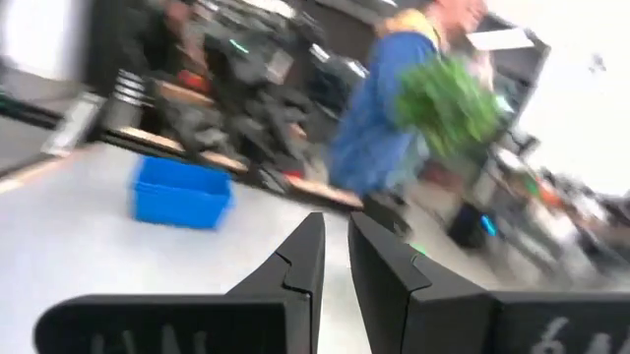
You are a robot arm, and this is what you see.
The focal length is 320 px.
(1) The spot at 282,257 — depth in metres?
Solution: 0.073 metres
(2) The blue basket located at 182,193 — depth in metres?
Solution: 0.492 metres
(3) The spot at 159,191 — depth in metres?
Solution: 0.487 metres
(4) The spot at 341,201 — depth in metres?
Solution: 0.865 metres
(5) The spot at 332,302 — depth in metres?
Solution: 0.480 metres
